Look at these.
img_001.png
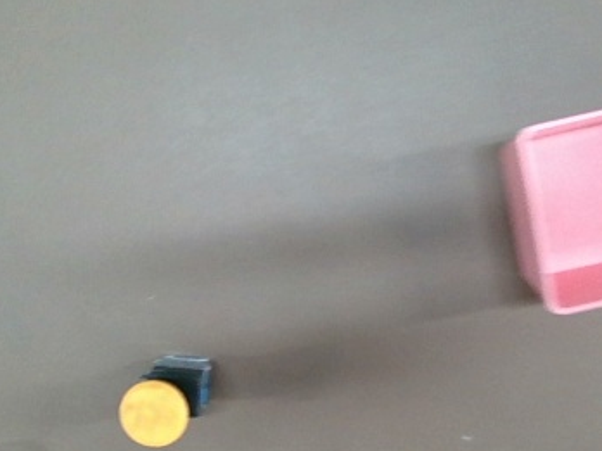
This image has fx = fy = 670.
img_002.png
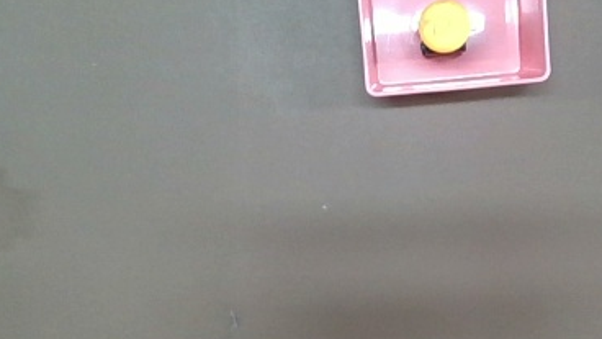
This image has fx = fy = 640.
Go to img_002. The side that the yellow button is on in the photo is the right.
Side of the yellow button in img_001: left.
